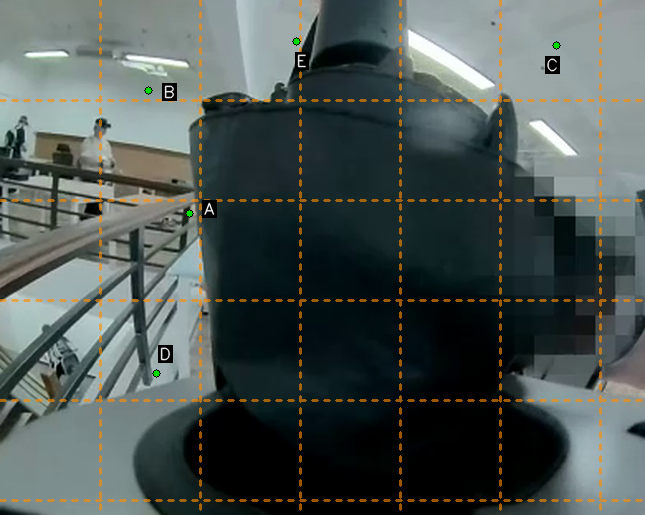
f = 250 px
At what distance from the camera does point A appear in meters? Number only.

2.18

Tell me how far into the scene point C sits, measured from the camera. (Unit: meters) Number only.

1.57

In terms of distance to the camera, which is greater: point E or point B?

point B

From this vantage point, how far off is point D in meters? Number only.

1.28

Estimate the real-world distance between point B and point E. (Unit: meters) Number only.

3.53

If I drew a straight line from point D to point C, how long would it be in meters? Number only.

4.88

